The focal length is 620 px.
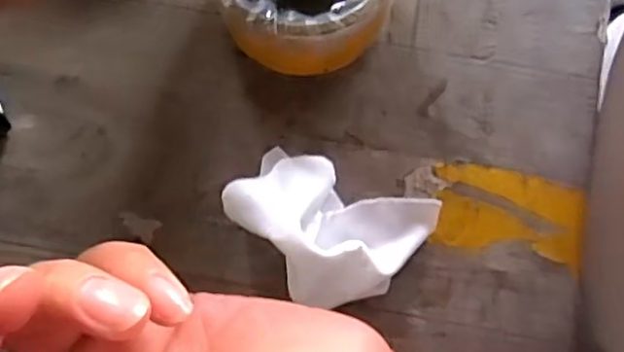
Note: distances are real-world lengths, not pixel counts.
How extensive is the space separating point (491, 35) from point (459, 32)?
16 millimetres

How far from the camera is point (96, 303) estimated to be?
143 millimetres

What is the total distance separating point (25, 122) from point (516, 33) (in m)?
0.24

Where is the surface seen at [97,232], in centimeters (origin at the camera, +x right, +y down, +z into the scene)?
(-9.9, 2.6, 28.6)

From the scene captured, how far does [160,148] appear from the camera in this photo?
0.30m

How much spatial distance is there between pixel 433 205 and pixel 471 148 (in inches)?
1.43

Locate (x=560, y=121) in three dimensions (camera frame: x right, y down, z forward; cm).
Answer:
(11.9, -2.6, 29.7)

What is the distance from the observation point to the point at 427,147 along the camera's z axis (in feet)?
0.97

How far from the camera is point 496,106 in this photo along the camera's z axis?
0.30 metres

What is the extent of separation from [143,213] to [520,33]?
202 mm

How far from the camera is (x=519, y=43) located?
0.996ft

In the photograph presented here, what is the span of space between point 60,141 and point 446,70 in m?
0.19

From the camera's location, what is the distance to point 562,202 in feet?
0.95

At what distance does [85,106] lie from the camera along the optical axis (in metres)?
0.30

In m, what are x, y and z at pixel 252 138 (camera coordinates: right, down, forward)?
(-0.029, -0.018, 0.298)

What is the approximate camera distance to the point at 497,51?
0.30 m

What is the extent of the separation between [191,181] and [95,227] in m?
0.05

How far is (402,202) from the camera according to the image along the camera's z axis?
28.1 cm
